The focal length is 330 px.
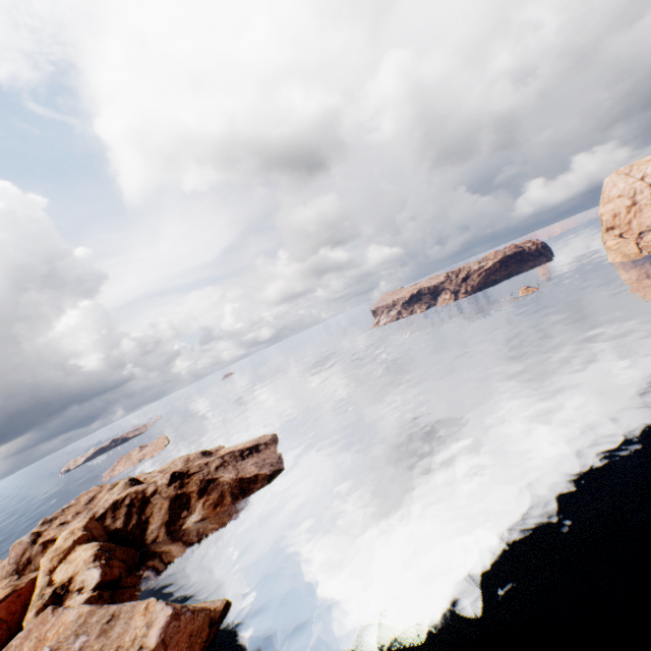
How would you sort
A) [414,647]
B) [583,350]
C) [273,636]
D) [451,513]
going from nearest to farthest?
[414,647] → [273,636] → [451,513] → [583,350]

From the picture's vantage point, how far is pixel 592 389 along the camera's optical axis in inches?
1918

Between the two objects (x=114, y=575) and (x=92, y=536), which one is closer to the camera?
(x=114, y=575)

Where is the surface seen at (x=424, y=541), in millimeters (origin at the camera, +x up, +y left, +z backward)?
(-23782, -10912, -35812)

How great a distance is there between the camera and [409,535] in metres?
37.5

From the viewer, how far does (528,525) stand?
32.3 m

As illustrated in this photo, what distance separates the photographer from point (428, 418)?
6184 centimetres

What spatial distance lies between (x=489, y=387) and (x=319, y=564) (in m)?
43.9

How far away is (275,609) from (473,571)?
2175cm

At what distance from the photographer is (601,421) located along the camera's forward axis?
41.5 metres

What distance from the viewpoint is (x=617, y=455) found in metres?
35.6

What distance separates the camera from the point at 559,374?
2222 inches

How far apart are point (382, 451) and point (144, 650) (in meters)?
39.6

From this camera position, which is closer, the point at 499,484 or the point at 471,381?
the point at 499,484

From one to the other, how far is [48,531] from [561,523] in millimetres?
88344

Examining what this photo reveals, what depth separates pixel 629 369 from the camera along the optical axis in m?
49.4

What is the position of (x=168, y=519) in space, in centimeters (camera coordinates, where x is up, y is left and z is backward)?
(-3747, 3039, -6294)

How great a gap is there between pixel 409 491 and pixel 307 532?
15.4 metres

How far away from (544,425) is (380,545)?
2790 cm

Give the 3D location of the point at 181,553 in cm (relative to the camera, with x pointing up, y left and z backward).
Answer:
(-3808, 2400, -5428)

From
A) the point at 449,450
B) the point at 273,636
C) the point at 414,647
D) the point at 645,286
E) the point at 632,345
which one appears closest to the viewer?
the point at 414,647

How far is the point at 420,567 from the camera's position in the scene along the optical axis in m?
33.1

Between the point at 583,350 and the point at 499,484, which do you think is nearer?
the point at 499,484
